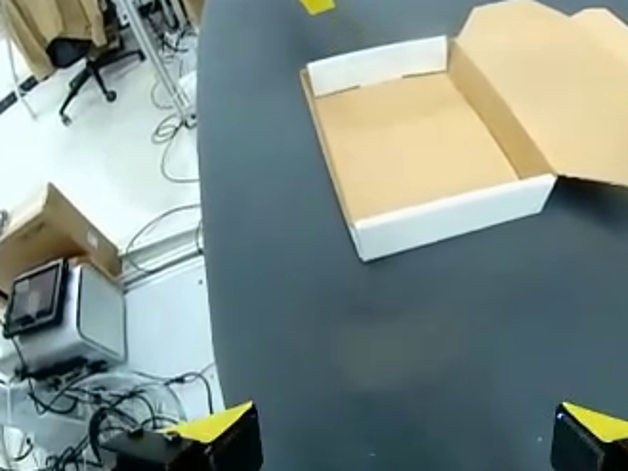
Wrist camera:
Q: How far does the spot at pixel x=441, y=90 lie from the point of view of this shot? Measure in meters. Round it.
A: 0.35
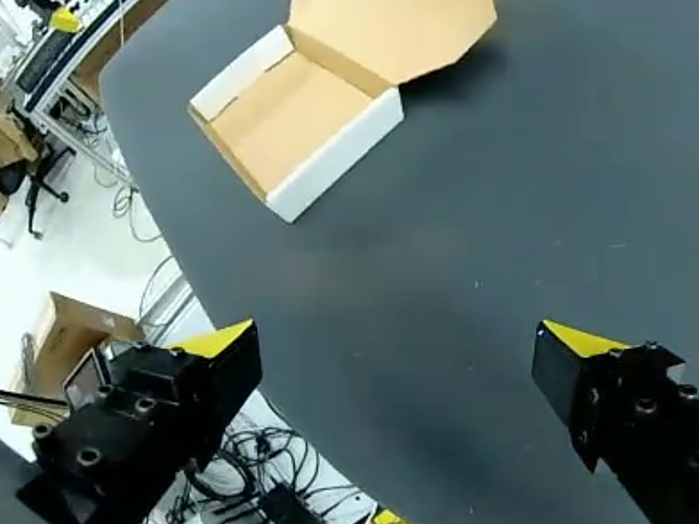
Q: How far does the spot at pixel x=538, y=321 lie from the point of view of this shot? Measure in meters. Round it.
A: 0.23
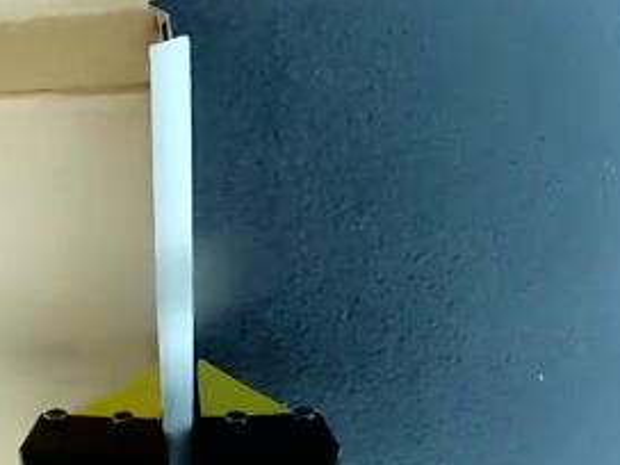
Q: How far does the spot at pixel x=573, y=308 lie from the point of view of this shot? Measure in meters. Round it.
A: 0.14
